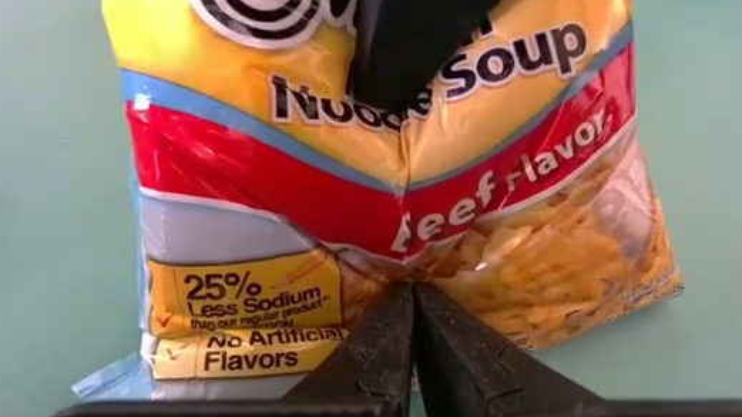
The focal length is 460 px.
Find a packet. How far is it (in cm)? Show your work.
Position in the image: (316, 197)
Edge pixels: (137, 175), (636, 121)
Apparent size = √((636 − 137)² + (175 − 121)²) = 502 px
Actual size ≈ 10.3 cm
Depth = focal length × actual size ÷ apparent size = 460 × 10.3 ÷ 502 = 9.4 cm
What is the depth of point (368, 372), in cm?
6.5
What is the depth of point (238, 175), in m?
0.084
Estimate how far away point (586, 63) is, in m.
0.093
